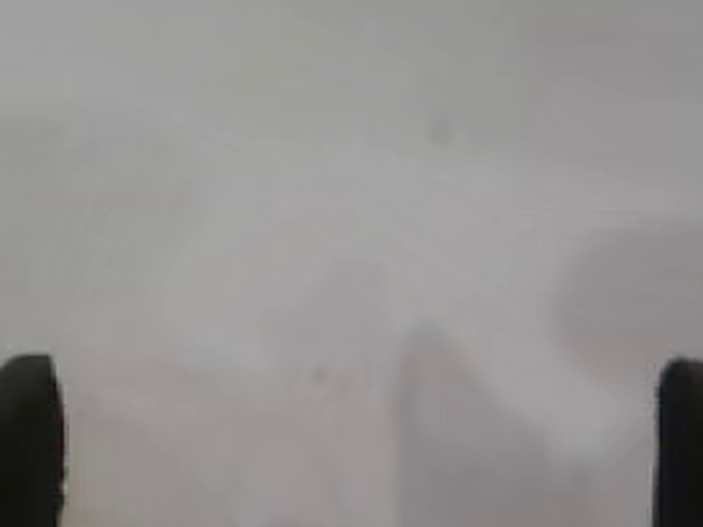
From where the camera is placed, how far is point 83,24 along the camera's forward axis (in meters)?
0.287

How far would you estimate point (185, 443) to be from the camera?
26.3 centimetres

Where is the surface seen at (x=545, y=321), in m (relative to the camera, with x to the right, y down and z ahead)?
(0.036, 0.011, 0.246)

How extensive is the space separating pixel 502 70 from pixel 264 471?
9.1cm

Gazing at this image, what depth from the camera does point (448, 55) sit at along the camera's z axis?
10.31 inches

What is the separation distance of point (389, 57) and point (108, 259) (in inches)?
2.83

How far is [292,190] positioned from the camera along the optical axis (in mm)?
266

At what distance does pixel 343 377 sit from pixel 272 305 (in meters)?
0.021

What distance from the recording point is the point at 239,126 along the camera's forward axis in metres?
0.272

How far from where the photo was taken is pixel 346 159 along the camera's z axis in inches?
10.39

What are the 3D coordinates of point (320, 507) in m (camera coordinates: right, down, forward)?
(-0.006, 0.045, 0.253)

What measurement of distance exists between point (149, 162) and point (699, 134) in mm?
112

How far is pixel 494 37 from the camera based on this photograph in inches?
10.25

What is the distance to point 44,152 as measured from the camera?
28.3 cm

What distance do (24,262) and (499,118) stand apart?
105 mm

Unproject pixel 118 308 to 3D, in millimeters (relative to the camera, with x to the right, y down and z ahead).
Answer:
(-48, 9, 272)

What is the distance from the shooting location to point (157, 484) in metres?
0.263
